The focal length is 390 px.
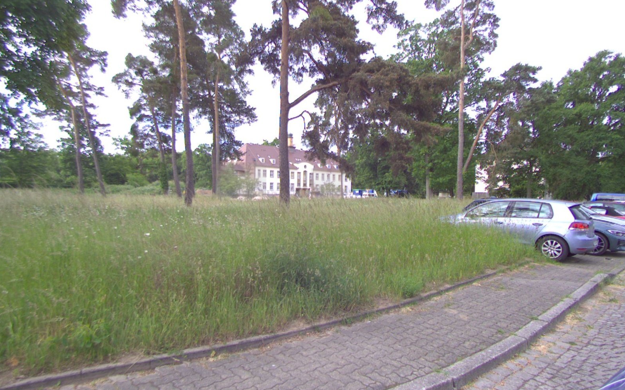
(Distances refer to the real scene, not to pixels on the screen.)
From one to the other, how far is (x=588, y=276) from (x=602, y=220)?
5.59 m

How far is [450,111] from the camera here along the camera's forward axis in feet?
188

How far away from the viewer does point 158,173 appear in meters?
50.8

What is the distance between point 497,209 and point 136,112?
50.3 m

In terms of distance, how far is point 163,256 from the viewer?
4.99 m

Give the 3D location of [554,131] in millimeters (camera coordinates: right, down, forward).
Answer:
(38489, -9677, 64279)

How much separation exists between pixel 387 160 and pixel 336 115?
3.87m

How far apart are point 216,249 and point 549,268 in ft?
22.1

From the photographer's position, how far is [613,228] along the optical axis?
11038 mm

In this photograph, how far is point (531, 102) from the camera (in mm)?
52001

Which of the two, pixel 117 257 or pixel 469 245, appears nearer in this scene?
pixel 117 257

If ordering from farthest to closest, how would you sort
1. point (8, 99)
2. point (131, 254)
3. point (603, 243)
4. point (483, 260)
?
point (8, 99), point (603, 243), point (483, 260), point (131, 254)

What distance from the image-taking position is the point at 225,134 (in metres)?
53.9

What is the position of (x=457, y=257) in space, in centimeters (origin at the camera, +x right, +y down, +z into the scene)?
(244, 102, 673)

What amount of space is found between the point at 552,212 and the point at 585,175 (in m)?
70.8

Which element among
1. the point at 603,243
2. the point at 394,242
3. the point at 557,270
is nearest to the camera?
the point at 394,242

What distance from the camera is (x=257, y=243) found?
16.5 feet

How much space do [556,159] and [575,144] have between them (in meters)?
11.9

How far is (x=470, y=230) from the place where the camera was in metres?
8.41

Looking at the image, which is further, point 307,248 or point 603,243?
point 603,243

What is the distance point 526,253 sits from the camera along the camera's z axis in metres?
8.77

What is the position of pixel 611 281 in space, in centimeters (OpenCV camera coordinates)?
(550, 154, 747)
